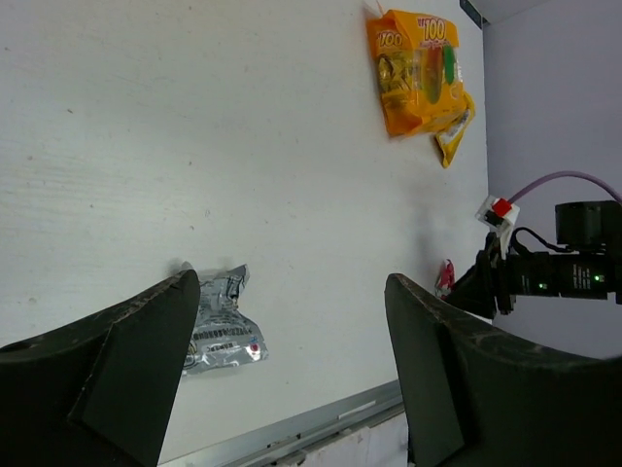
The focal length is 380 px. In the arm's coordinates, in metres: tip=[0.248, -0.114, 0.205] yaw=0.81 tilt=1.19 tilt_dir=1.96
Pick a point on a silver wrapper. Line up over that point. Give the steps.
Silver wrapper: pixel (227, 340)
Where the gripper would land: (117, 281)
Offset right in the picture ≈ 0.084 m
Offset up in the picture ≈ -0.047 m
Picture right, in the arm's axes = (cos(yaw), sin(yaw)) = (cos(0.81), sin(0.81)) = (0.689, 0.724)
Picture up, in the arm's axes = (-sin(yaw), cos(yaw)) = (-0.724, 0.689)
Move = offset right × picture right + offset up × picture up = 0.084 × (0.689, 0.724) + (-0.047) × (-0.724, 0.689) = (0.092, 0.028) m
New position = tip + move = (0.248, -0.114) + (0.092, 0.028) = (0.340, -0.086) m
Length of the move = √(0.092² + 0.028²) = 0.096 m
Lined up to begin with (within 0.02 m)? 0.096 ≥ 0.02, so no
